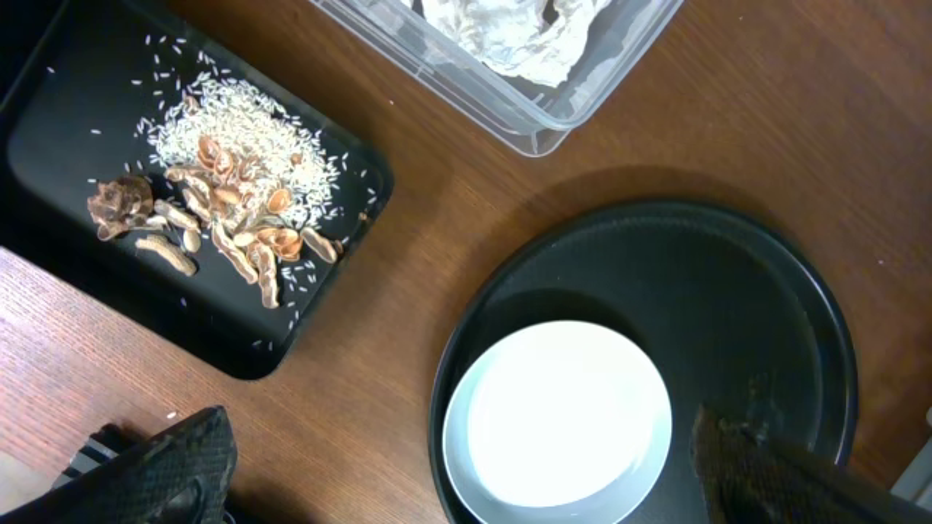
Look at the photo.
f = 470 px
Input: To point directly at the black tray at (73,101), which way does the arm need to shift in the wrist camera view, upward or downward?
Output: up
Input: Align with the black tray at (73,101): left or right?
Output: left
Input: Give the depth of the black tray at (73,101) relative to the camera. Use centimetres. No need to be exact. Spell it out.
Output: thirty-three centimetres
